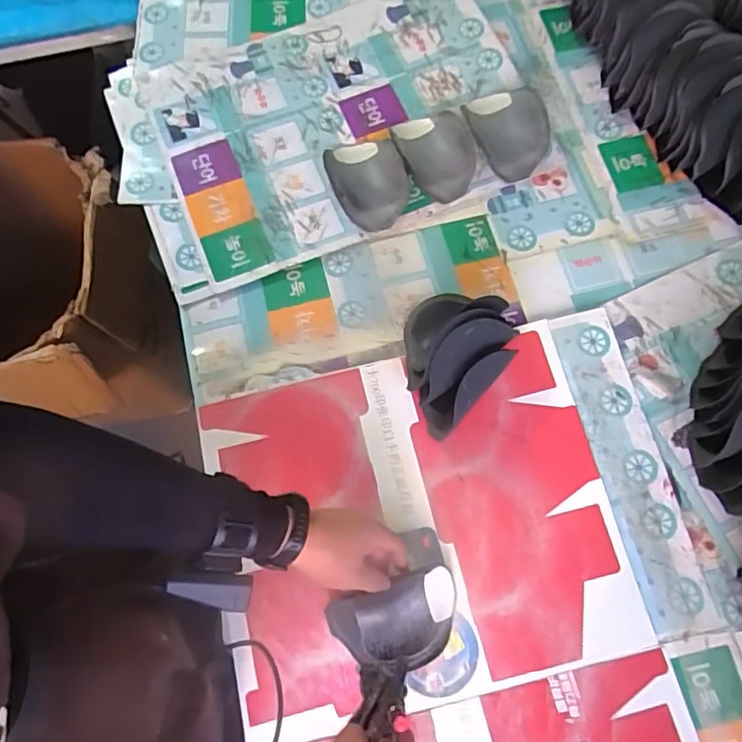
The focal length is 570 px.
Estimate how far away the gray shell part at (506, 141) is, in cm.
80.6
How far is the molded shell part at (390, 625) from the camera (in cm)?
62.1
